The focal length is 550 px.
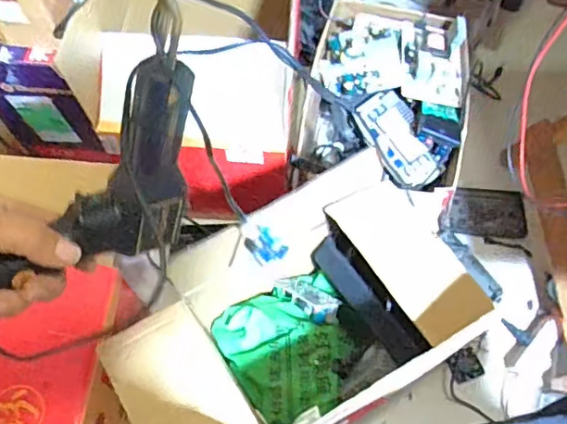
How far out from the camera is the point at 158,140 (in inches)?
14.60

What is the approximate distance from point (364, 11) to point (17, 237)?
84.2cm

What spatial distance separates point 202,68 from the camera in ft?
2.54

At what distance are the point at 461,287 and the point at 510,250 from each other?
400 millimetres

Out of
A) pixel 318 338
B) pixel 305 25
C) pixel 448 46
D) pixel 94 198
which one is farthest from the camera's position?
pixel 305 25

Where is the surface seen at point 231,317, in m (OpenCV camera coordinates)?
(-0.075, 0.151, 0.795)

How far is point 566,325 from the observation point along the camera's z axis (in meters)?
0.86

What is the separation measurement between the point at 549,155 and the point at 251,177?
528 mm

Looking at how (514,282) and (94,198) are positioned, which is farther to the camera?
(514,282)

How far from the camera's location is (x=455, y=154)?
89.8 centimetres

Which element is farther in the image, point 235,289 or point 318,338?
point 235,289

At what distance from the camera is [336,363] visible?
0.77 meters

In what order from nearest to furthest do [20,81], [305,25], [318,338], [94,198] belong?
[94,198]
[318,338]
[20,81]
[305,25]

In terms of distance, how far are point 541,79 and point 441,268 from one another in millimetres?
533

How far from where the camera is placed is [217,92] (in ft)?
2.61

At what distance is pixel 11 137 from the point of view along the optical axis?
37.12 inches

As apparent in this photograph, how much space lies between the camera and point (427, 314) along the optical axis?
636 mm

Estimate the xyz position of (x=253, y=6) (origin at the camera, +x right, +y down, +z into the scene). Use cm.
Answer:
(-5.6, -38.0, 102.2)

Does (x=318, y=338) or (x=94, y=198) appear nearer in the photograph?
(x=94, y=198)

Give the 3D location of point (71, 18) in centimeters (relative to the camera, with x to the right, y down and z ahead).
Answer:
(-27.5, -25.2, 72.1)

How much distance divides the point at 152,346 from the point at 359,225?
0.29 meters

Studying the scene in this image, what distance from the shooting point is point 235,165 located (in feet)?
2.79

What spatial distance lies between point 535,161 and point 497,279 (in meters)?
0.22
